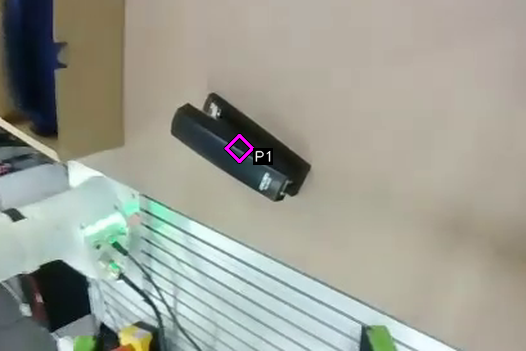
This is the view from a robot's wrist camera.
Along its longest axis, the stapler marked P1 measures 0.12 m.
